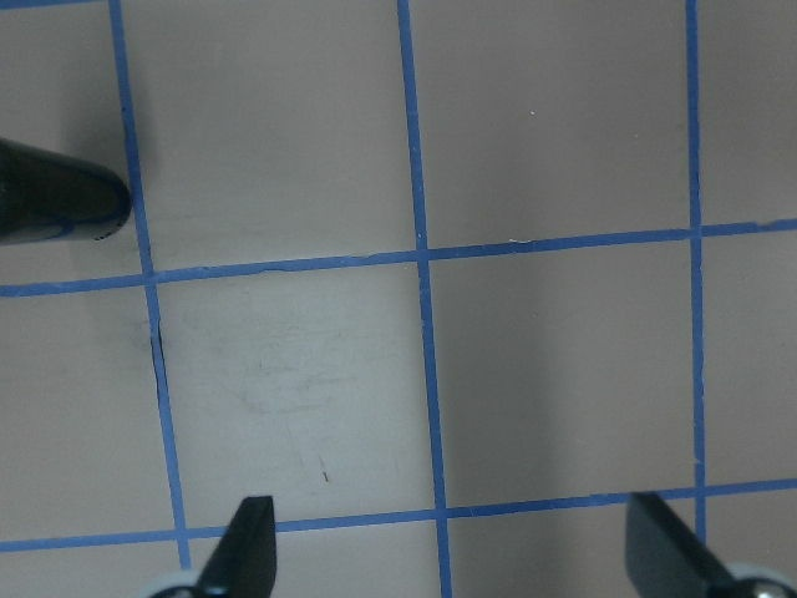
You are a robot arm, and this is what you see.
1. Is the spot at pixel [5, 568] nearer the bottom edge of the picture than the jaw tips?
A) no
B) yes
B
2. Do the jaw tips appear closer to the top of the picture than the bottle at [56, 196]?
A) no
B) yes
A
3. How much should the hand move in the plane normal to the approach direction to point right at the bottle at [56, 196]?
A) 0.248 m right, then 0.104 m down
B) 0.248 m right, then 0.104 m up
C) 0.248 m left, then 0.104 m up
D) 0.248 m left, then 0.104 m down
C
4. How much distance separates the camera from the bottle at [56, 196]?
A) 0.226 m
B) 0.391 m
B
